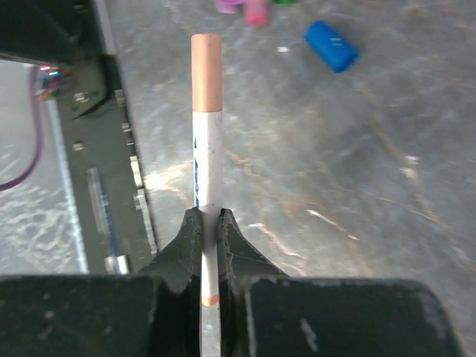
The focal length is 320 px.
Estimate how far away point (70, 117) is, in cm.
36.2
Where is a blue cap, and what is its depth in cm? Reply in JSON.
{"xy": [329, 46], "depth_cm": 18.5}
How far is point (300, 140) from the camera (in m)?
0.21
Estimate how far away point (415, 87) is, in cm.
17.2
